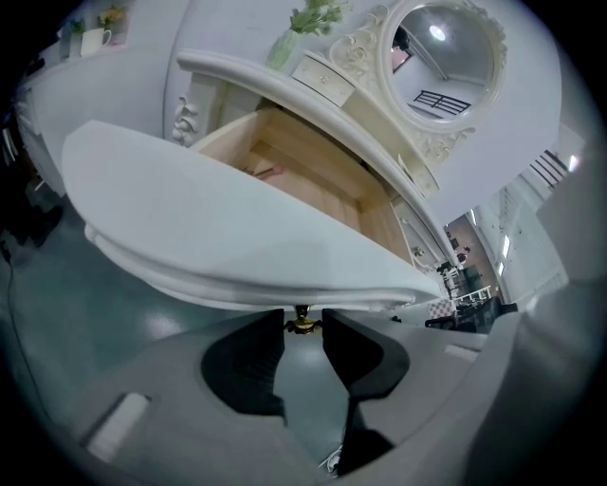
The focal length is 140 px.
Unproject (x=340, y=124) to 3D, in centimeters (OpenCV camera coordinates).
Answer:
(5.3, -15.9, 16.1)

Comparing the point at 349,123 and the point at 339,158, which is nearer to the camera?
the point at 349,123

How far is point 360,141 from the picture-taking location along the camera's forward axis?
18.0 centimetres

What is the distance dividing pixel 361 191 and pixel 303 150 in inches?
7.05

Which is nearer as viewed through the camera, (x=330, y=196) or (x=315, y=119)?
(x=315, y=119)

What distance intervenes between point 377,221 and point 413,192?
102mm

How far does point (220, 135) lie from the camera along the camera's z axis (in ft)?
0.396

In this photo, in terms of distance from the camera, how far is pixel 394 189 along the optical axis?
0.988 feet

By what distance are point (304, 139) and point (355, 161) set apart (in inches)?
4.64

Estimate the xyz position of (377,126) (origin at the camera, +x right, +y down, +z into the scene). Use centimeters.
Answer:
(27.9, -42.4, 41.4)

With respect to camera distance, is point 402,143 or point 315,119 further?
point 402,143

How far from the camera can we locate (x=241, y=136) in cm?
16.7

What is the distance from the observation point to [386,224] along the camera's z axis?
0.919ft

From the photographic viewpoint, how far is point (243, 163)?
0.221 m

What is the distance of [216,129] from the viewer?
21.2cm

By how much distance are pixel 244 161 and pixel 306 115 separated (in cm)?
13.0

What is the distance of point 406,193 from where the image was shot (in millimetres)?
249

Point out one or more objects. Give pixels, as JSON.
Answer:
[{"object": "small brass knob", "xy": [303, 325]}]
